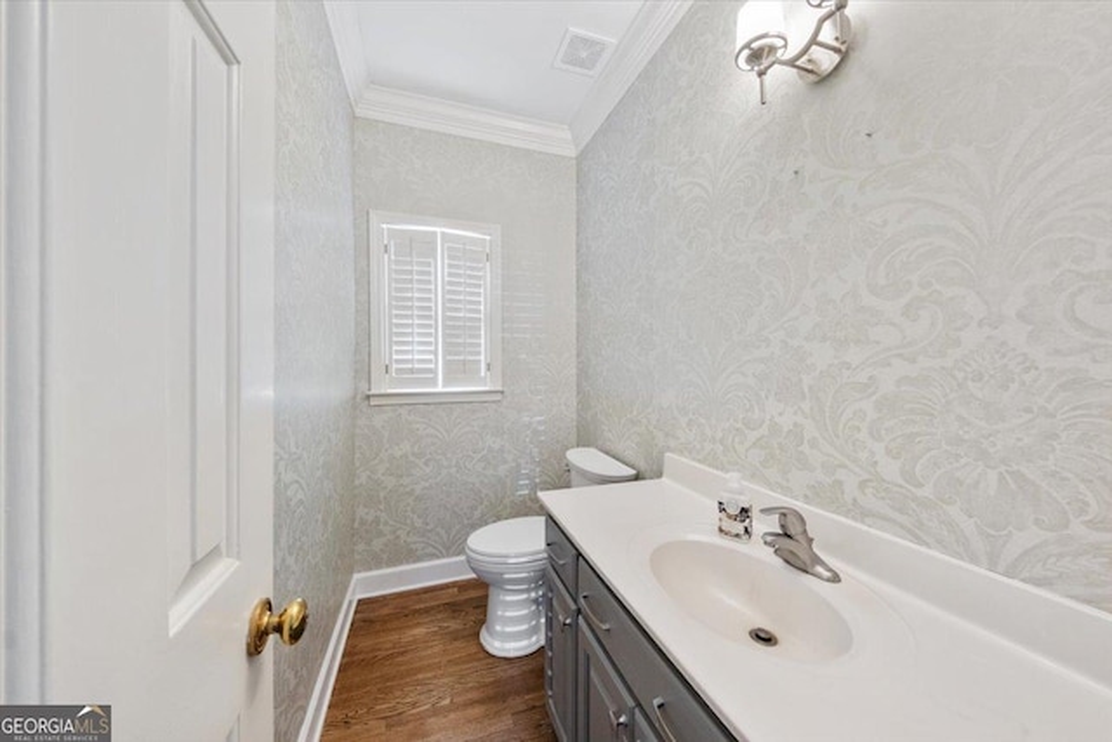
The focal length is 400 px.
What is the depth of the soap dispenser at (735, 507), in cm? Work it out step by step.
Edges: (734, 472), (736, 540)
Actual size: about 17.1 cm
Size in the image = sqrt((736 - 734)^2 + (540 - 472)^2) = 68 px
Distance = focal length * actual size / size in the image = 400 * 17.1 / 68 = 100.6 cm
